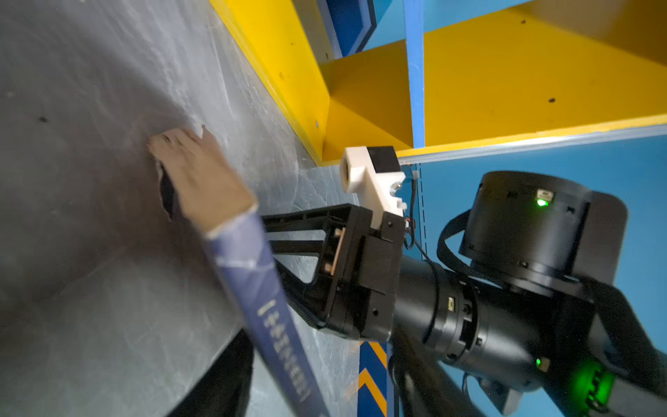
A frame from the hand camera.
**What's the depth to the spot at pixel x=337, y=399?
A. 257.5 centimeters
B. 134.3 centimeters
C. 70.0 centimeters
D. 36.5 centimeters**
D

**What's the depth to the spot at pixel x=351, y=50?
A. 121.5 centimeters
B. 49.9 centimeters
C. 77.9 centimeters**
B

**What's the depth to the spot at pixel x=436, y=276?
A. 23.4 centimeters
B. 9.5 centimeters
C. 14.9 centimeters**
C

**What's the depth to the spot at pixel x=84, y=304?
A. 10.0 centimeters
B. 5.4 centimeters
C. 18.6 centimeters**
A

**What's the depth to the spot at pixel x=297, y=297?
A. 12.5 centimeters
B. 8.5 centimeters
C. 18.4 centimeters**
A

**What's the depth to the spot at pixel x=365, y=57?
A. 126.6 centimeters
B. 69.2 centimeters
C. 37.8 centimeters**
C

